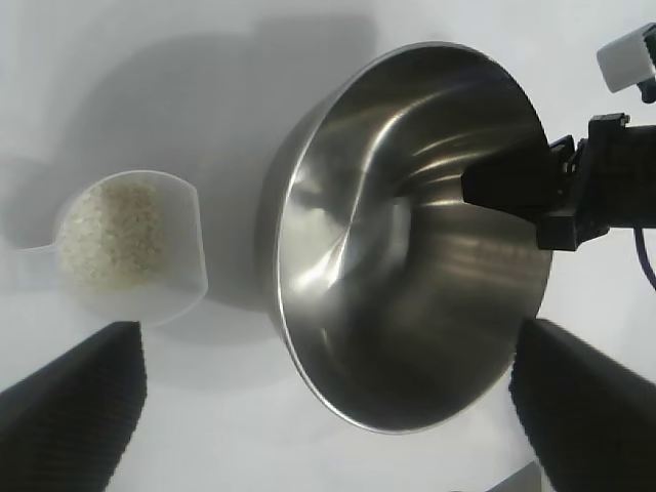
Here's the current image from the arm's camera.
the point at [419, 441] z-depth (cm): 47.5
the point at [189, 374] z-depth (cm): 34.7
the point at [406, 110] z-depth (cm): 34.3
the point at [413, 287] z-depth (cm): 38.4
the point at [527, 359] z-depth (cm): 11.6
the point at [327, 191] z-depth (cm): 36.6
